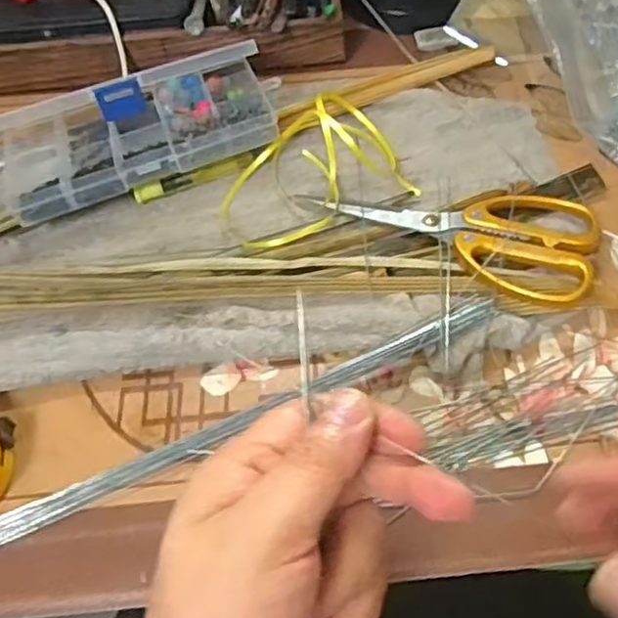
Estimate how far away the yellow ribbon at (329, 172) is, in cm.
43.4
